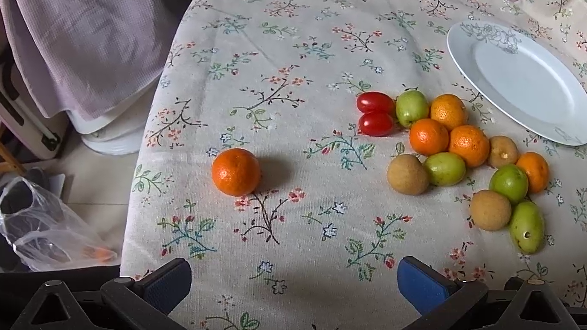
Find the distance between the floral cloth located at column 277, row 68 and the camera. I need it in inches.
11.3 inches.

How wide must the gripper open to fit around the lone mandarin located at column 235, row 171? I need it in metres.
It measures about 0.032 metres.

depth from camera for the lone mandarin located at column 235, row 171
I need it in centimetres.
The camera is 19.5 centimetres from the lone mandarin located at column 235, row 171.

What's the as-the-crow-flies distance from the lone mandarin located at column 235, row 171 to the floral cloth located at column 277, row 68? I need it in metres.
Around 0.138 metres, point to point.

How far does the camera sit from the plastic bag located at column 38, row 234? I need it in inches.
Its depth is about 13.2 inches.

